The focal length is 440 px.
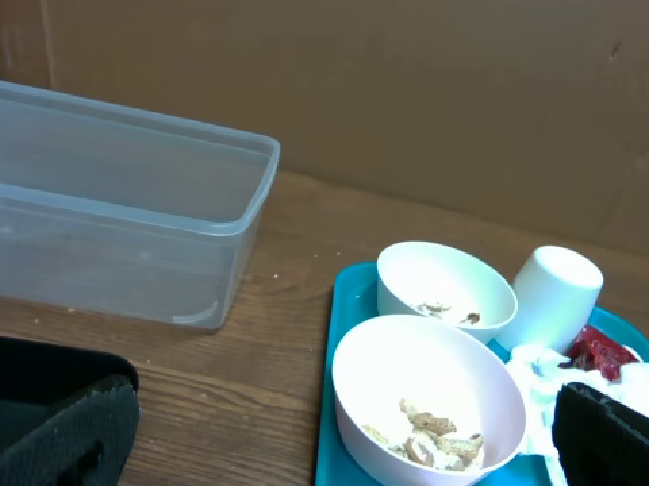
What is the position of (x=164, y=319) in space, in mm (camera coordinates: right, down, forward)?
(-118, 57, 332)

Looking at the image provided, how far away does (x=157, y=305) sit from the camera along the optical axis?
0.324 m

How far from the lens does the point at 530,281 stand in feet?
1.151

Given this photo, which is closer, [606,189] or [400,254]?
[400,254]

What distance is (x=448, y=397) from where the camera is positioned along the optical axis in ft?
0.980

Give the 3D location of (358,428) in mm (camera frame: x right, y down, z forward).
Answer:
(19, 99, 232)

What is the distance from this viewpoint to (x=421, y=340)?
12.24 inches

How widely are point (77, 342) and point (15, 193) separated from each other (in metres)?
0.105

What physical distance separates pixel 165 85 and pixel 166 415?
1.472ft

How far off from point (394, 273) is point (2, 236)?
0.950ft

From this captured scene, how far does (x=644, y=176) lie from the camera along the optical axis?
1.823 feet

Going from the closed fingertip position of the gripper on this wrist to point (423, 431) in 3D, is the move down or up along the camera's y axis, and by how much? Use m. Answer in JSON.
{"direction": "down", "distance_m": 0.084}

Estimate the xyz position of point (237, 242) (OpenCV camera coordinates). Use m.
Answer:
(-0.055, 0.000, 0.282)

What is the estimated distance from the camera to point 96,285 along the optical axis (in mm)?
317

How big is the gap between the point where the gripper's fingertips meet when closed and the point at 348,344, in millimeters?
187

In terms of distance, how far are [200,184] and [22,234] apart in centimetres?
18.4

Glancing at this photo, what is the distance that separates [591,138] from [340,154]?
0.324 m

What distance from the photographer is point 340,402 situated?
0.798ft

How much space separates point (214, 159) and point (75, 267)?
0.569 feet

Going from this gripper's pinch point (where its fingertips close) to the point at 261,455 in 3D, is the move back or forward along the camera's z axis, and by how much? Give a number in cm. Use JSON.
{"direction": "forward", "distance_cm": 16.2}

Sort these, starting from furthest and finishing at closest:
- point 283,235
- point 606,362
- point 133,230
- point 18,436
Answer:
1. point 283,235
2. point 606,362
3. point 133,230
4. point 18,436

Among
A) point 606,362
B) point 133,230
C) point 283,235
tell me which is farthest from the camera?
point 283,235

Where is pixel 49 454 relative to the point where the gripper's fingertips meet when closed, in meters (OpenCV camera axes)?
(-0.047, -0.001, -0.024)

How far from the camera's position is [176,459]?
0.247 m

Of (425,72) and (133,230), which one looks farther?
(425,72)

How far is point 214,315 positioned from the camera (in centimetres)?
32.9

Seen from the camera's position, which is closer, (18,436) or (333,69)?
(18,436)
